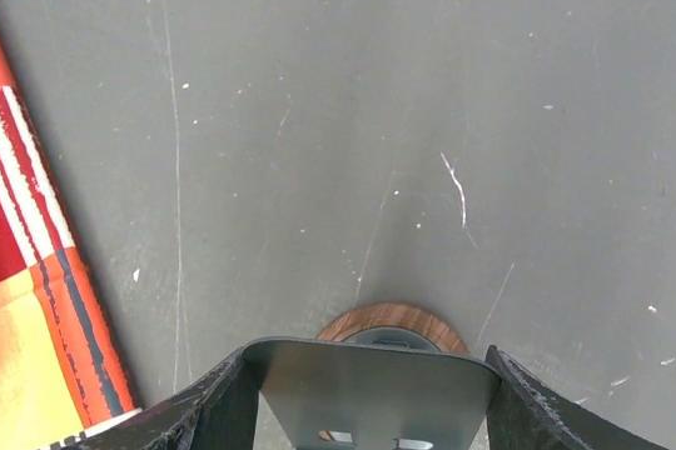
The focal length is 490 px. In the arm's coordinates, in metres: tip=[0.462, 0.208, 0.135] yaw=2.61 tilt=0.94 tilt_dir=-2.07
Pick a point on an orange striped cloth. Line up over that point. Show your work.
Orange striped cloth: pixel (58, 380)
Where the gripper would land: (378, 360)
Gap right in the image: about -0.173 m
Gap up in the image: about -0.020 m
Image right, in the arm's axes = (cos(yaw), sin(yaw)) = (cos(2.61), sin(2.61)) = (-0.862, 0.507)
Image up, in the arm's axes = (-sin(yaw), cos(yaw)) = (-0.507, -0.862)
Move = gap right * image right + gap up * image up = -0.173 * (-0.862, 0.507) + (-0.020) * (-0.507, -0.862) = (0.159, -0.070) m
Goal = tip + move = (0.462, 0.208) + (0.159, -0.070) = (0.621, 0.138) m
Distance to move = sqrt(0.159^2 + (-0.070)^2) = 0.174 m
Lined up already (within 0.02 m)? 0.174 >= 0.02, so no
